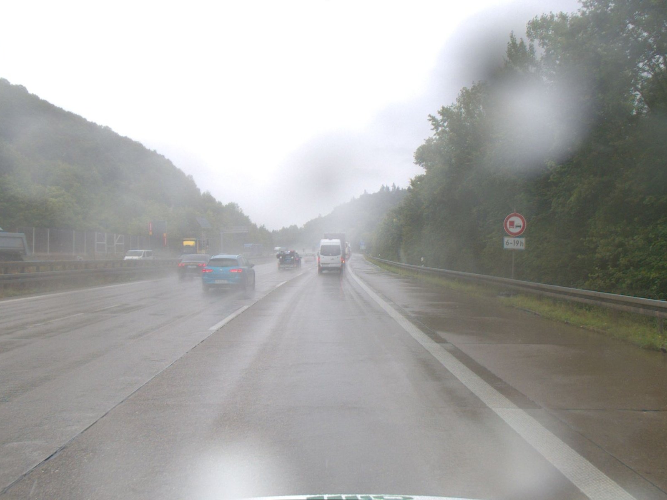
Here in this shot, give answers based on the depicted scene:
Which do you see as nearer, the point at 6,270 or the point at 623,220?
the point at 6,270

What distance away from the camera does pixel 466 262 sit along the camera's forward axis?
23291mm

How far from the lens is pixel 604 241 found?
22.9 metres

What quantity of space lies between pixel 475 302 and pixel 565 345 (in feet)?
10.5

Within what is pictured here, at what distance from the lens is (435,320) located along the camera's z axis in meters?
23.4

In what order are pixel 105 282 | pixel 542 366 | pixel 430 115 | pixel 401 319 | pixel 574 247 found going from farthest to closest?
pixel 430 115, pixel 105 282, pixel 574 247, pixel 542 366, pixel 401 319

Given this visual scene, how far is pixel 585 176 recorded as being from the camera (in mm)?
25505

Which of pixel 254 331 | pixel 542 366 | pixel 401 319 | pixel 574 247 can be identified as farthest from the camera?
pixel 574 247

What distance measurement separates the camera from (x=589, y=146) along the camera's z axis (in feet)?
74.3

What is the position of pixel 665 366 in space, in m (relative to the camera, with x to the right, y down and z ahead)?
(4.67, 1.56, 9.55)

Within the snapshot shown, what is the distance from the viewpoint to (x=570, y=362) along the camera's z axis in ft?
72.9

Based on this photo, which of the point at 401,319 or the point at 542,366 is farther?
the point at 542,366

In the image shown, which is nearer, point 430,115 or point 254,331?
point 254,331

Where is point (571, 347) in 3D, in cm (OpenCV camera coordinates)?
(783, 308, 2230)

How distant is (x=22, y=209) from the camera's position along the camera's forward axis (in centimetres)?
2352

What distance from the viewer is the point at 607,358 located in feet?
33.0

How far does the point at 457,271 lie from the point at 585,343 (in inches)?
185

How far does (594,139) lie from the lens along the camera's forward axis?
22493 millimetres

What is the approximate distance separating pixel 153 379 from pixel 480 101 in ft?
129

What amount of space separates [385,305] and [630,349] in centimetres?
837

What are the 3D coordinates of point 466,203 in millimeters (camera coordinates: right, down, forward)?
(4591, -1519, 23293)

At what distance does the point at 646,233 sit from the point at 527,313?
4.44 meters

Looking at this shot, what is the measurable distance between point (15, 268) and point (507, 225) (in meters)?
17.2
